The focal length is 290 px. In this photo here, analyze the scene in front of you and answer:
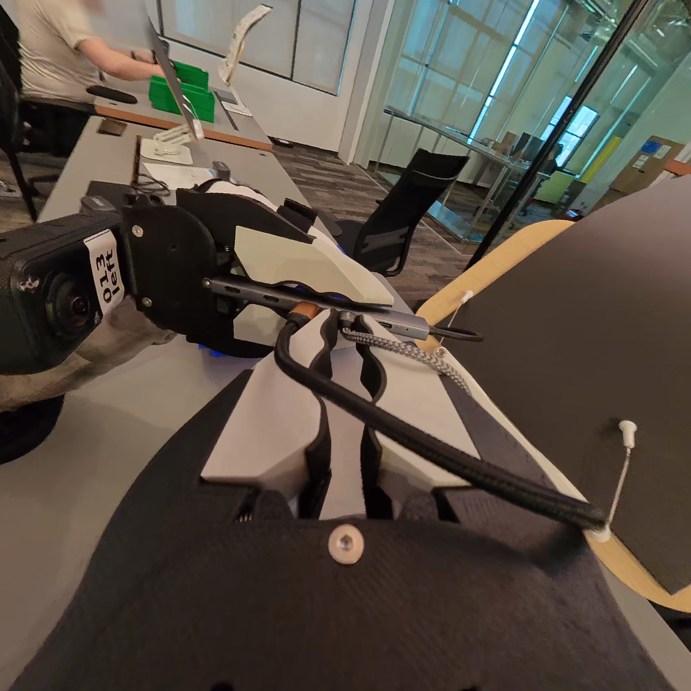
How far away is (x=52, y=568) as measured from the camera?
9.95 inches

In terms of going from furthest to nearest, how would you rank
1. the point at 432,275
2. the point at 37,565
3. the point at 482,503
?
the point at 432,275 > the point at 37,565 > the point at 482,503

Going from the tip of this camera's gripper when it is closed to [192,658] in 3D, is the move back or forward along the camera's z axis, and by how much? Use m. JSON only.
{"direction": "back", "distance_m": 0.114}

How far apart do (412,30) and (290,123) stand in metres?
2.08

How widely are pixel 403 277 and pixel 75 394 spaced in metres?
2.35

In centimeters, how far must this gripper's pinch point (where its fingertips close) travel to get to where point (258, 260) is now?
5.5

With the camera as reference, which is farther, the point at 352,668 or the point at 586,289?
the point at 586,289

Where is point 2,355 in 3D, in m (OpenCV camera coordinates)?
(-0.114, 0.003, 0.096)

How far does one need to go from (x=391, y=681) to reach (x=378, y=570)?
0.039 feet

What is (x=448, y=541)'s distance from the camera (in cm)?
5.0

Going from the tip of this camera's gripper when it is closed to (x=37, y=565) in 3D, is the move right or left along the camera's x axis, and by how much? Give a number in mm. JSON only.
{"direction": "left", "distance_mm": 267}

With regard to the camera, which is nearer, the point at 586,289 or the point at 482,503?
the point at 482,503

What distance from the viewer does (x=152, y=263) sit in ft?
0.52

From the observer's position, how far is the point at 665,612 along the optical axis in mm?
1059

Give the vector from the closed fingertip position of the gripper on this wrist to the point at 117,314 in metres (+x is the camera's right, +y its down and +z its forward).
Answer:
(-0.179, -0.009, 0.075)

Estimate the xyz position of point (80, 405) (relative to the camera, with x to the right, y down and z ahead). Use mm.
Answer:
(-324, 73, 353)

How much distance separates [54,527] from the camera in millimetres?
271

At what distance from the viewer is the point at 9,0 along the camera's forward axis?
91.39 inches

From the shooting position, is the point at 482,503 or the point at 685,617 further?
the point at 685,617

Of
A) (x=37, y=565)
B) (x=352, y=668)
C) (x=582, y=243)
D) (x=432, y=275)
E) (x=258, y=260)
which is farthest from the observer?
(x=432, y=275)

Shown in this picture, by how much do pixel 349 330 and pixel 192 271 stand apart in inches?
3.77

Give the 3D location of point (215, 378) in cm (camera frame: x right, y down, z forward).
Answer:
(-19.3, 5.0, 43.2)

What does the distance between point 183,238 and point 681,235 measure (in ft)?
1.60

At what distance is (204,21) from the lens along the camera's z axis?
3.41 m

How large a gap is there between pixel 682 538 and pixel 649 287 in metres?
0.23

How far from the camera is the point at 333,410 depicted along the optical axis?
45.0cm

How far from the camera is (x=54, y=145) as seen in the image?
1.56 meters
